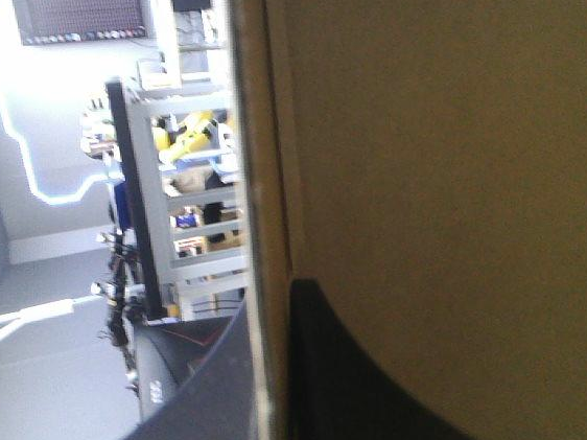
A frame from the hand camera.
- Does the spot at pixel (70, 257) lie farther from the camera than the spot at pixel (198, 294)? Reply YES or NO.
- YES
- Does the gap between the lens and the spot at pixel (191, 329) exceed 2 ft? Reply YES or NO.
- YES
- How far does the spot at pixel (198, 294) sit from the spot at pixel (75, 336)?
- 6.9 ft
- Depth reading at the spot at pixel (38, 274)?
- 13.1 ft
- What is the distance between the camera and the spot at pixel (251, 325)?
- 0.3 ft
